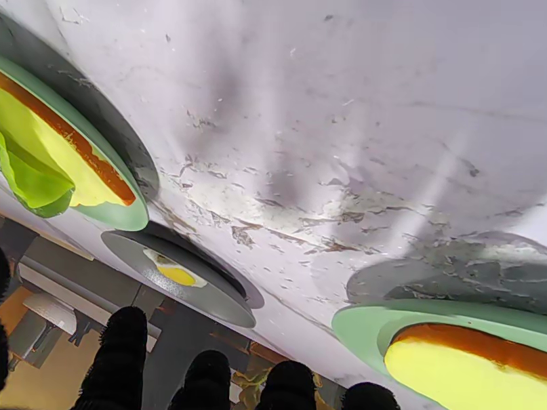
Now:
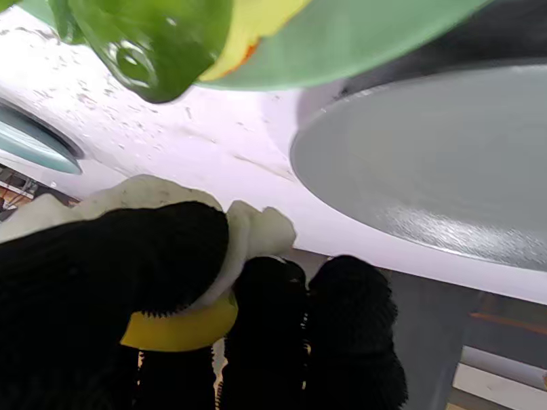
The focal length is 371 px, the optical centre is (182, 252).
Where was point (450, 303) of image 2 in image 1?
[200, 326]
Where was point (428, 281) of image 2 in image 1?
[193, 310]
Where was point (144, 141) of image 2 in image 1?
hidden
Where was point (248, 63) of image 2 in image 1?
[77, 204]
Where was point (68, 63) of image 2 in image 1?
out of view
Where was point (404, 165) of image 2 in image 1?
[149, 253]
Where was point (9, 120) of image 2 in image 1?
out of view
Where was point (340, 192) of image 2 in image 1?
[126, 255]
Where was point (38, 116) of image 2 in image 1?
out of view
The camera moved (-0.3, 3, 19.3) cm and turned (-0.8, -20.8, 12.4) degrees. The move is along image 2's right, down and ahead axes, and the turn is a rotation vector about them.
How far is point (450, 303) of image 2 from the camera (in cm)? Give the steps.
Same point in image 1: (200, 326)
Lens distortion: small
With the camera's turn undone = (200, 326) rotated by (0.8, 20.8, -12.4) degrees = (360, 306)
Parallax in x = 360 - 450 = -90 px
Pixels from centre = 360 - 182 = 178 px
Depth = (focal length * move right - pixels from centre * move ahead) / parallax = (371 * (-0.3) - 178 * 19.3) / (-90) = (-111.3 - 3435.4) / (-90) = -3546.7 / (-90) = 39.4 cm
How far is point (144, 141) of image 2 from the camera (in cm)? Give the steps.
Same point in image 1: hidden, so can't triangulate
Estimated depth ≈ 33.7 cm
